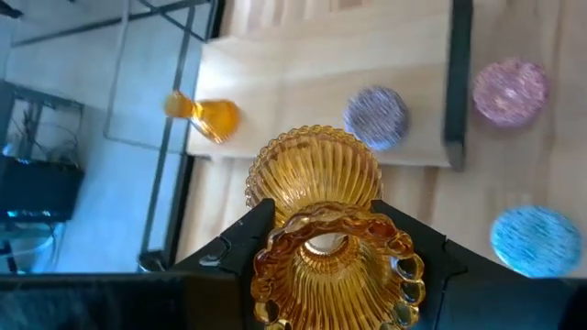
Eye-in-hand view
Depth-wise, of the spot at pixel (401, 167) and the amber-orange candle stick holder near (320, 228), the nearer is the amber-orange candle stick holder near (320, 228).
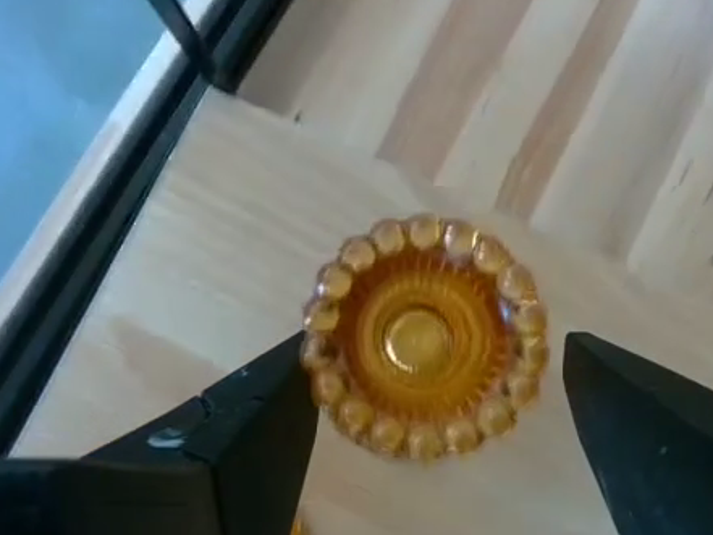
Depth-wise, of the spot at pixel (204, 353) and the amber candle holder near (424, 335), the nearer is the amber candle holder near (424, 335).
